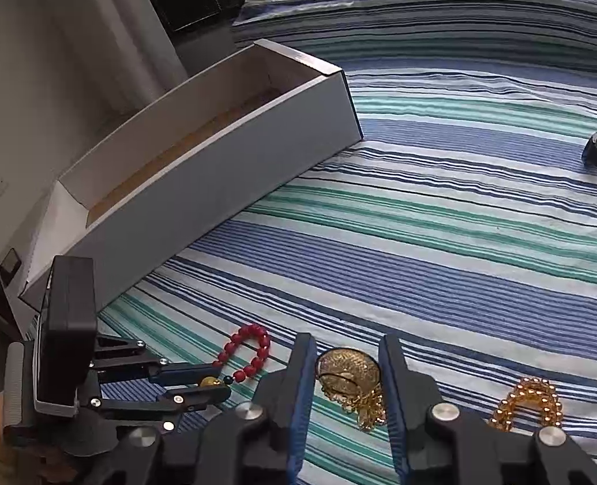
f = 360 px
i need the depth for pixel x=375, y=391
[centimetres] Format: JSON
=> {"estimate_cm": 12.1}
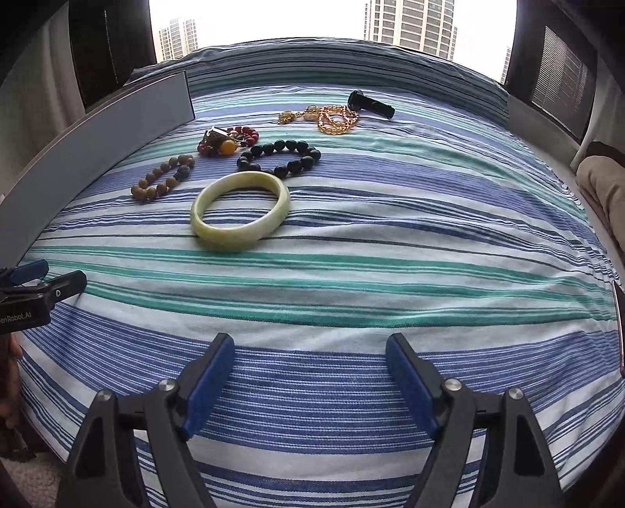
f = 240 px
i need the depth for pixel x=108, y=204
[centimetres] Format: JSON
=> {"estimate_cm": 19.4}
